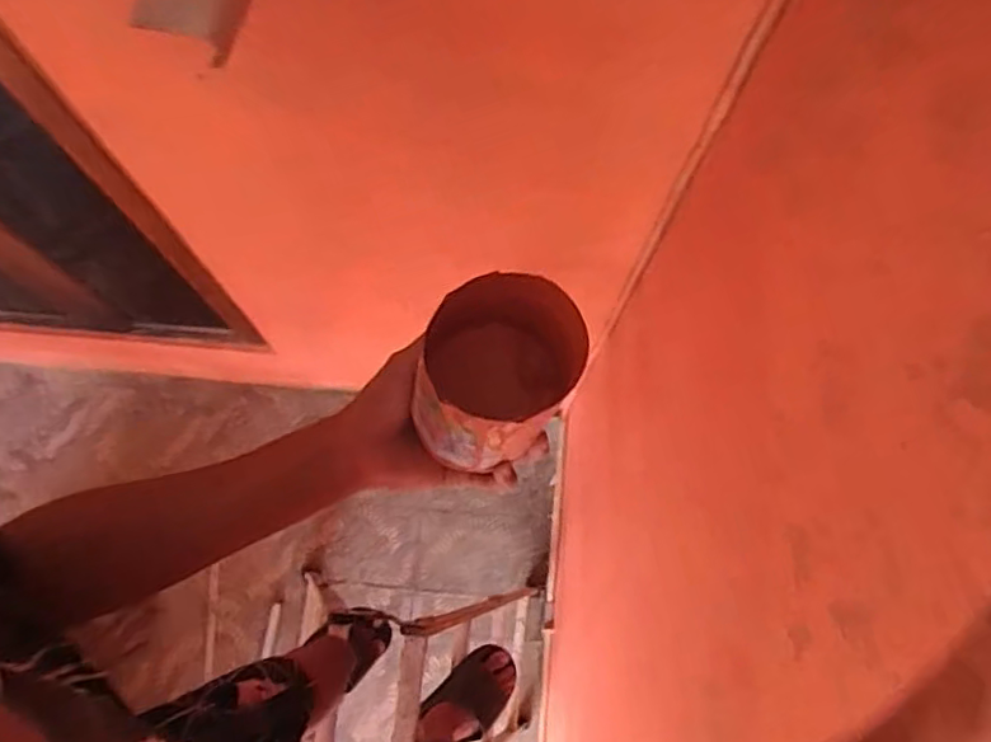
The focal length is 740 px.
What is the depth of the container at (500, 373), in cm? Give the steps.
Edges: (491, 272), (491, 472)
Actual size ≈ 11.7 cm
Size in pixels = 472 − 272 = 200 px
Distance = focal length × actual size ÷ size in pixels = 740 × 11.7 ÷ 200 = 43.3 cm
